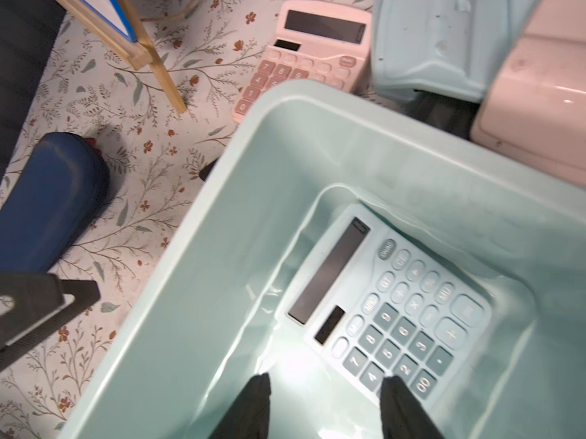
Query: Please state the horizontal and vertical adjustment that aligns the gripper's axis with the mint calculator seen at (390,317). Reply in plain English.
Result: In the gripper's frame, pointing the fingers straight at the mint calculator seen at (390,317) calls for a shift of 5.0 cm right and 7.2 cm down.
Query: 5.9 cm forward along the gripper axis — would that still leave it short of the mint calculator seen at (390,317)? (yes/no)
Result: Yes.
